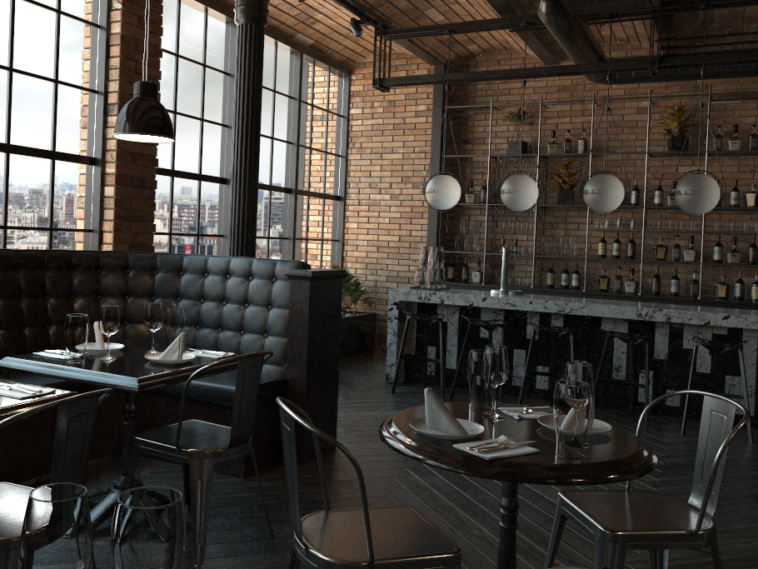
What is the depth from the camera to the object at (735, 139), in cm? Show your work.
Edge pixels: (735, 124), (735, 151)
True span across the line of sight ≈ 27.5 cm
Span in pixels = 151 - 124 = 27 px
Focal length ≈ 740 px
Distance from the camera = focal length × true span / span in pixels = 740 × 27.5 / 27 = 753.7 cm
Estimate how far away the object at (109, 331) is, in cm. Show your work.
Edge pixels: (109, 305), (109, 363)
True span across the line of sight ≈ 26.4 cm
Span in pixels = 363 - 305 = 58 px
Distance from the camera = focal length × true span / span in pixels = 740 × 26.4 / 58 = 336.8 cm
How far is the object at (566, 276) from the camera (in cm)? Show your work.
Edge pixels: (566, 262), (565, 289)
True span across the line of sight ≈ 30.0 cm
Span in pixels = √((566 - 565)² + (289 - 262)²) = 27 px
Distance from the camera = focal length × true span / span in pixels = 740 × 30.0 / 27 = 822.2 cm
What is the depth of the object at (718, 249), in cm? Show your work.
Edge pixels: (718, 235), (718, 263)
True span across the line of sight ≈ 29.7 cm
Span in pixels = 263 - 235 = 28 px
Distance from the camera = focal length × true span / span in pixels = 740 × 29.7 / 28 = 784.9 cm
